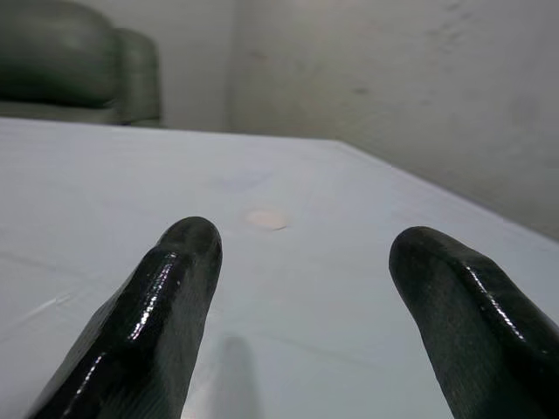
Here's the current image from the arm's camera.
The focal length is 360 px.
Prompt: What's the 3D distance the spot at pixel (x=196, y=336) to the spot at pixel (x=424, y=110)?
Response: approx. 87.3cm

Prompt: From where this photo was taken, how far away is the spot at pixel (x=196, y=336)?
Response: approx. 8.1cm

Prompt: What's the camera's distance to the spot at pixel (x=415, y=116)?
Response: approx. 84.9cm

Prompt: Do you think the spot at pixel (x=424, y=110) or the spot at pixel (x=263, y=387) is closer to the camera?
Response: the spot at pixel (x=263, y=387)

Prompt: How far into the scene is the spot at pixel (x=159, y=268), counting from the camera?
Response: approx. 7.0cm

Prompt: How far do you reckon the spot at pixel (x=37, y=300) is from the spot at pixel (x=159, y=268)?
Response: approx. 21.9cm

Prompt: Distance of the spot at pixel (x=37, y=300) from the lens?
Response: approx. 23.3cm

